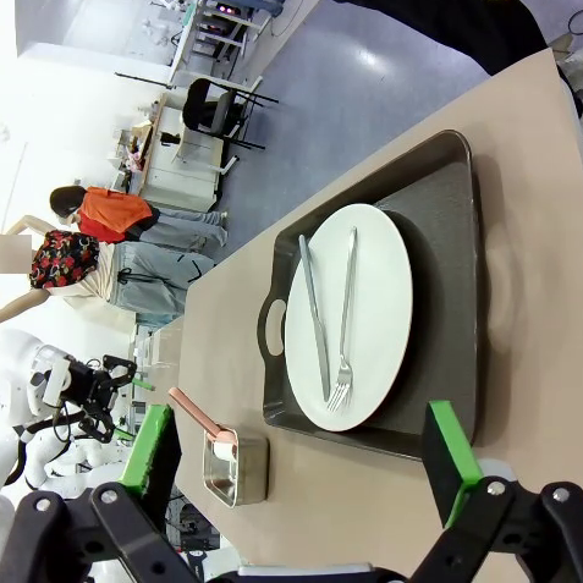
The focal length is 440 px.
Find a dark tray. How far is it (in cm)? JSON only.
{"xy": [425, 191], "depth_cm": 43.7}
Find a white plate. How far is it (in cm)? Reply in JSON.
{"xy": [383, 298], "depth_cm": 44.8}
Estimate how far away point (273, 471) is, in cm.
64.3
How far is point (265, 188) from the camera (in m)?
3.310
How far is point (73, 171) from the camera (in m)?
4.338
